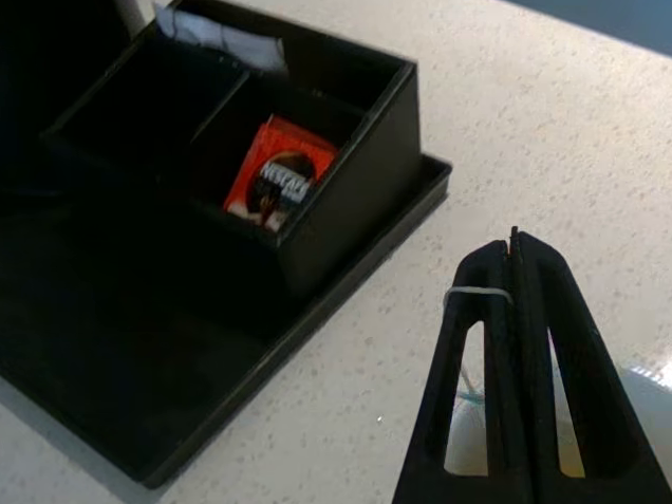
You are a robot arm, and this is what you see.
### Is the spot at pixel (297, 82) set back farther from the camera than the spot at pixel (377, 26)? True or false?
false

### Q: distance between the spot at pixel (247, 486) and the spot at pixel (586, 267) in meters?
0.21 meters

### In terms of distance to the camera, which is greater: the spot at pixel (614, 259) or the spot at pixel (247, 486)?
the spot at pixel (614, 259)

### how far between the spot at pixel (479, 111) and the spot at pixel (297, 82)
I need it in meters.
0.14 meters

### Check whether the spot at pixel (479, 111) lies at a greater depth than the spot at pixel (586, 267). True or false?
true

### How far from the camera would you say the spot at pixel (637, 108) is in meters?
0.45 meters

